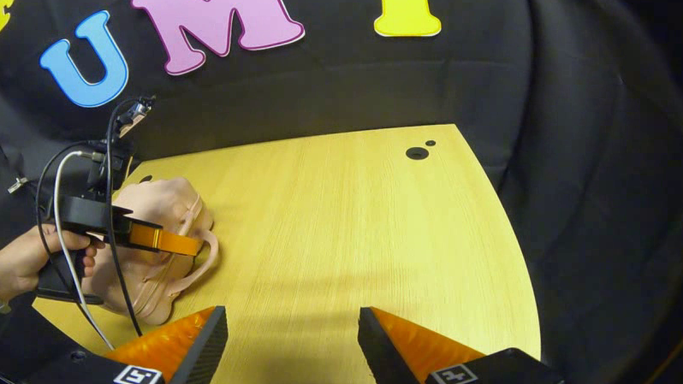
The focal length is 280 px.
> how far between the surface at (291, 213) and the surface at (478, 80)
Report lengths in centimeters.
62.2 cm
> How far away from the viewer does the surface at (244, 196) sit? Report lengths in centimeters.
62.5 cm
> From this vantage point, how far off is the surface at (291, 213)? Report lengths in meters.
0.559 m
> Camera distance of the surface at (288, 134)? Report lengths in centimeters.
76.2 cm
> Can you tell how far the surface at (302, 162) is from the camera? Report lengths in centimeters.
69.4 cm
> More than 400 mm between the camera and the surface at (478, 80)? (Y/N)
Y
